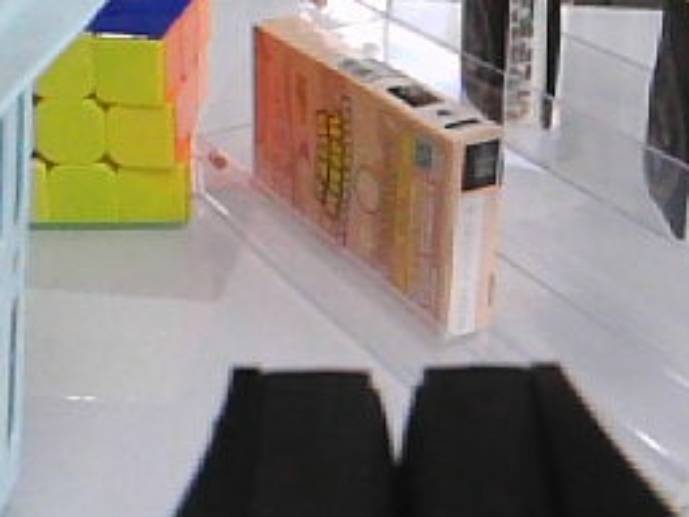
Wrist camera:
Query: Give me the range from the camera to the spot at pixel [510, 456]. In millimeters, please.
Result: That's 105 mm.
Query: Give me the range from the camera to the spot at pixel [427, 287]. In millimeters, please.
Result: That's 503 mm.
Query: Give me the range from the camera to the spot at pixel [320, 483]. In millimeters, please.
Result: That's 99 mm.
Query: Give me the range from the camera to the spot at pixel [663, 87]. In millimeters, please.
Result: That's 430 mm.
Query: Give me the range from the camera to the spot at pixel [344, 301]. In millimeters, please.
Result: That's 536 mm.
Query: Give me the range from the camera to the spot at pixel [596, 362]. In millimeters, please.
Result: That's 503 mm.
